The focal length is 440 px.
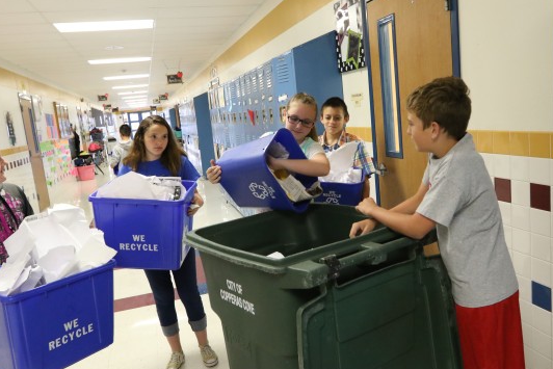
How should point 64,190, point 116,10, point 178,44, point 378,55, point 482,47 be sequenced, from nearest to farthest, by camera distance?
point 482,47, point 378,55, point 116,10, point 178,44, point 64,190

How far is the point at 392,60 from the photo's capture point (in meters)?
2.85

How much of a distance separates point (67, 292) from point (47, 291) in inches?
2.7

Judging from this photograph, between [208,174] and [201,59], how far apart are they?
9.12 m

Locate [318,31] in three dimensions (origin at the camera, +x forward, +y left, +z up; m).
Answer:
(3.91, -0.38, 1.36)

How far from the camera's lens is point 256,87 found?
4996 millimetres

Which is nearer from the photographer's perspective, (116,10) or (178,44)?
(116,10)

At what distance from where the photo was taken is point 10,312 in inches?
56.2

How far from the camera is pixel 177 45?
26.8 ft

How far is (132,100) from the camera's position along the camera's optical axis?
24106mm

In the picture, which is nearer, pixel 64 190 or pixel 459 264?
pixel 459 264

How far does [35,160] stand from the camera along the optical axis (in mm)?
9043

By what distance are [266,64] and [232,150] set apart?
279cm

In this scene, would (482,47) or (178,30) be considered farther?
(178,30)

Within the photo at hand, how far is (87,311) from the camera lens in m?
1.61

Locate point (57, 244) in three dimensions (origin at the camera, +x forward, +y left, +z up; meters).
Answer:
(1.67, 0.81, -0.22)

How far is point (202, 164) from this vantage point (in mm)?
11555

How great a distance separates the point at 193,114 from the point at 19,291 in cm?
1061

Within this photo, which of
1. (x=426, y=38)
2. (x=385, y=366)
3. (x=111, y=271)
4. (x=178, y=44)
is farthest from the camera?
(x=178, y=44)

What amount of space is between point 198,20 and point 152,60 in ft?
13.1

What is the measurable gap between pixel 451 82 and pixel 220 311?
109 centimetres

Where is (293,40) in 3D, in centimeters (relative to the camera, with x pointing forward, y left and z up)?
(459, -18, 151)

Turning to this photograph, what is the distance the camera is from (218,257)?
1420 millimetres
